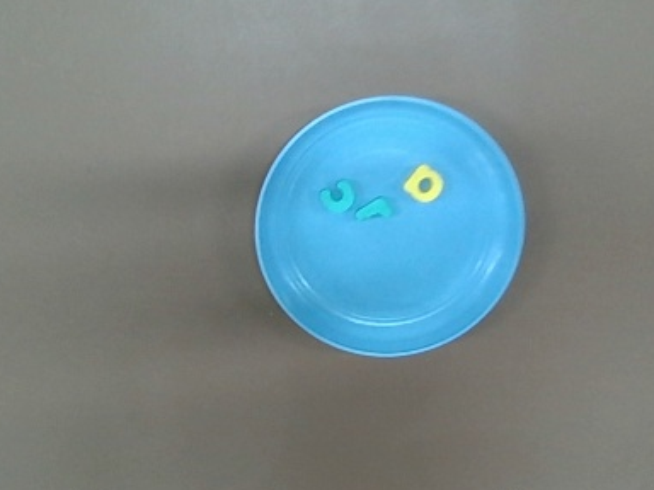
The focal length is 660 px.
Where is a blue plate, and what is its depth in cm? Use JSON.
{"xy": [389, 213], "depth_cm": 49.2}
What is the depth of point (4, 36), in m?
0.454
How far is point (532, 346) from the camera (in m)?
0.539
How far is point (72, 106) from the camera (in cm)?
47.0
